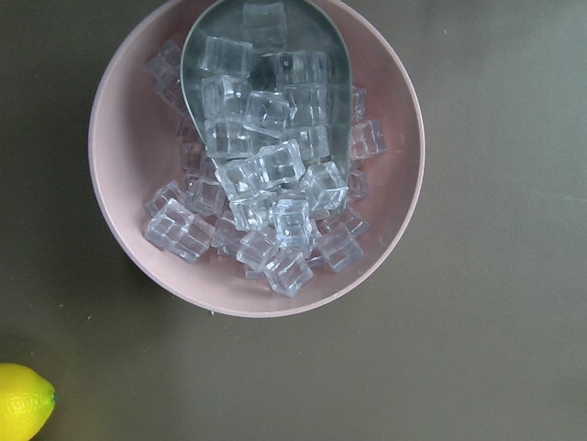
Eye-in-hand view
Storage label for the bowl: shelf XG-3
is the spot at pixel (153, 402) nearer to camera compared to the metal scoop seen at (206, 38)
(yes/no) No.
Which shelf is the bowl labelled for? Shelf XG-3
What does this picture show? A pink bowl holds clear ice-like cubes and a grey scoop on a dark grey surface, with part of a yellow lemon at the lower left.
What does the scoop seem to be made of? Grey metal
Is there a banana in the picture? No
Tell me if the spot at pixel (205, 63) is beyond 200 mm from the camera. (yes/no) Yes.
